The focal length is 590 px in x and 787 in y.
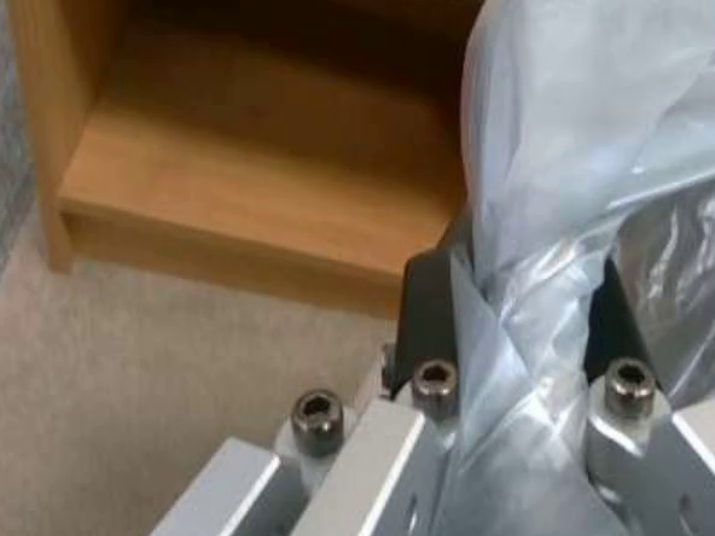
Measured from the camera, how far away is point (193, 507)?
0.261 feet

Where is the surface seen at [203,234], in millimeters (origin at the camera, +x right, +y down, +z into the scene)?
(-118, -20, 482)

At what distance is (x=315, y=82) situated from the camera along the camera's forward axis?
0.594m

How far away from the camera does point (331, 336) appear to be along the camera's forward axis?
53.2cm

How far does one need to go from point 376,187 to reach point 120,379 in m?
0.237

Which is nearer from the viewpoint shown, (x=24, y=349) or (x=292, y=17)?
(x=24, y=349)

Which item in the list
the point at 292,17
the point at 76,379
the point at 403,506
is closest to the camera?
the point at 403,506

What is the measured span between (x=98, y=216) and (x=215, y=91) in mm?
138

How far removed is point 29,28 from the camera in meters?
0.383

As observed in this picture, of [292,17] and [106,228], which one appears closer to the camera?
[106,228]

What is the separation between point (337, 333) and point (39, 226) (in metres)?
0.253

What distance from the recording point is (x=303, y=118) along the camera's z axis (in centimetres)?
56.4

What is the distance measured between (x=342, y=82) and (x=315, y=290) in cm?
17.5

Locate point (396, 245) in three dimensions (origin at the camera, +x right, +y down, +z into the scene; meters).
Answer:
(0.035, -0.015, 0.518)

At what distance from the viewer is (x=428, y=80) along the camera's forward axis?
0.641 metres

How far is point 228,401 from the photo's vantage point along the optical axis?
1.586 ft

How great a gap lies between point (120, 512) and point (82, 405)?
70mm

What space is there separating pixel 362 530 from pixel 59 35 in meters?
0.427

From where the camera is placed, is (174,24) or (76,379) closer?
(76,379)

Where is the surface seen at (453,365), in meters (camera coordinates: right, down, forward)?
(0.017, 0.013, 0.101)

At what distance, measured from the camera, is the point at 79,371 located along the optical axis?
47.1cm

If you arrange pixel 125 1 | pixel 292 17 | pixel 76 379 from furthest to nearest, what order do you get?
pixel 292 17 > pixel 125 1 > pixel 76 379

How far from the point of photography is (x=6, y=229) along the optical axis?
52.1 cm
